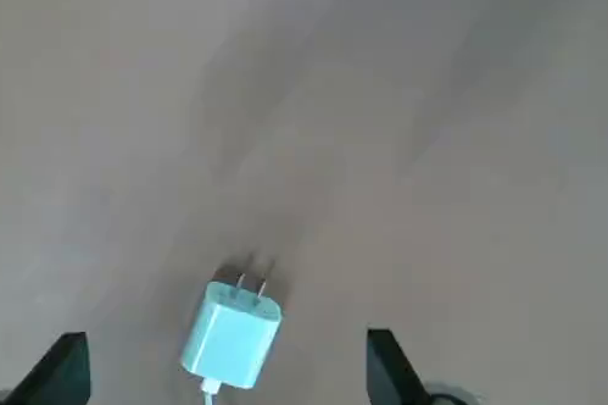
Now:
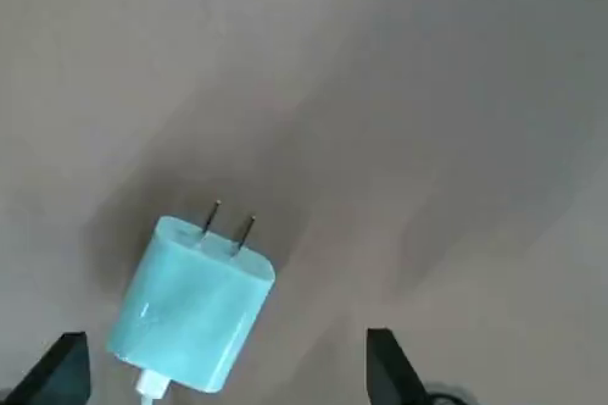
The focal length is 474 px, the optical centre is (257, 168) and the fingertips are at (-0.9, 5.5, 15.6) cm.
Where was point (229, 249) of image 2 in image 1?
[253, 300]
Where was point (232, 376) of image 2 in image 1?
[261, 377]
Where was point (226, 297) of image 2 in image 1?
[251, 332]
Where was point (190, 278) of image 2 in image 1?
[229, 323]
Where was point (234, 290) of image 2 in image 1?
[256, 329]
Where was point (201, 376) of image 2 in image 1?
[240, 379]
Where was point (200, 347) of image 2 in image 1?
[238, 361]
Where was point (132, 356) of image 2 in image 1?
[196, 370]
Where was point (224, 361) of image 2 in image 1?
[254, 369]
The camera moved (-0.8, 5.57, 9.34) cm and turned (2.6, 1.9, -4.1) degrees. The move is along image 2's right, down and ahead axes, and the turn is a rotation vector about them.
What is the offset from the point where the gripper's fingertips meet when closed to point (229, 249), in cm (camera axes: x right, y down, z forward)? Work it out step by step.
Same point in image 1: (253, 300)
Lens distortion: small
With the camera's turn undone = (253, 300) rotated by (-2.6, -1.9, 4.1) degrees = (227, 322)
Disparity in y = 322 - 249 = 73 px
Pixels from centre = 322 - 168 = 154 px
Depth = (focal length * move down - pixels from centre * move ahead) / disparity = (474 * 5.57 - 154 * 9.34) / 73 = (2640.18 - 1438.36) / 73 = 1201.82 / 73 = 16.5 cm
Right of the camera = (x - centre x) * depth / focal length = (229 - 257) * 16.5 / 474 = -1.0 cm
Down from the camera = (y - centre y) * depth / focal length = (249 - 168) * 16.5 / 474 = 2.8 cm
Offset = (right, down, depth) - fingertips = (-1.0, 2.8, 16.5) - (-0.9, 5.5, 15.6) = (-0.1, -2.7, 0.9) cm
Between the fingers? no
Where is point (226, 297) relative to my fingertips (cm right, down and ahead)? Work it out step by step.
Same point in image 1: (251, 332)
Lens distortion: small
With the camera's turn undone = (251, 332) rotated by (-2.6, -1.9, 4.1) degrees = (222, 355)
Disparity in y = 355 - 297 = 58 px
Pixels from centre = 355 - 168 = 187 px
Depth = (focal length * move down - pixels from centre * move ahead) / disparity = (474 * 5.57 - 187 * 9.34) / 58 = (2640.18 - 1746.58) / 58 = 893.6 / 58 = 15.4 cm
Right of the camera = (x - centre x) * depth / focal length = (226 - 257) * 15.4 / 474 = -1.0 cm
Down from the camera = (y - centre y) * depth / focal length = (297 - 168) * 15.4 / 474 = 4.2 cm
Offset = (right, down, depth) - fingertips = (-1.0, 4.2, 15.4) - (-0.9, 5.5, 15.6) = (-0.1, -1.3, -0.2) cm
Between the fingers? maybe
